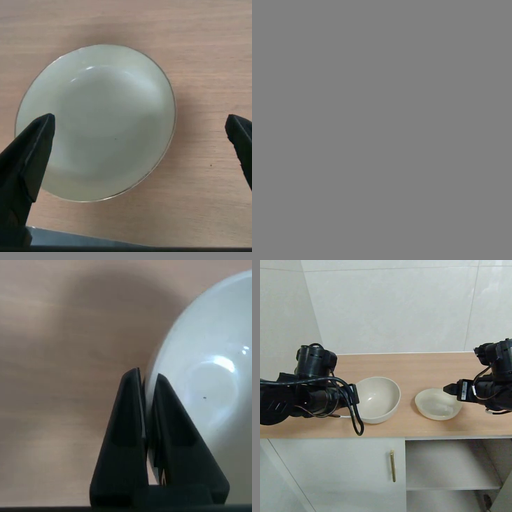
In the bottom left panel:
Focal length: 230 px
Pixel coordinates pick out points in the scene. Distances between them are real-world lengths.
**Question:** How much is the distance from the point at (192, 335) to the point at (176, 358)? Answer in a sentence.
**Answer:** distance from the point at (192, 335) to the point at (176, 358) is roughly 16 mm

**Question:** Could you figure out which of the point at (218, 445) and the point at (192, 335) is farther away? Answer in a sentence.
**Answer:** Between the point at (218, 445) and the point at (192, 335), the one lying at greater depth is the point at (218, 445).

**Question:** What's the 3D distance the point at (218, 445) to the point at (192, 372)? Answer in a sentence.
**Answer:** As the crow flies, the point at (218, 445) to the point at (192, 372) is 57 mm.

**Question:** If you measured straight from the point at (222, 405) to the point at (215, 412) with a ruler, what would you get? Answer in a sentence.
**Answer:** Taking depth into account, the point at (222, 405) and the point at (215, 412) are 8 mm apart.

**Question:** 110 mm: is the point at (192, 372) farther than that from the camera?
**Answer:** yes

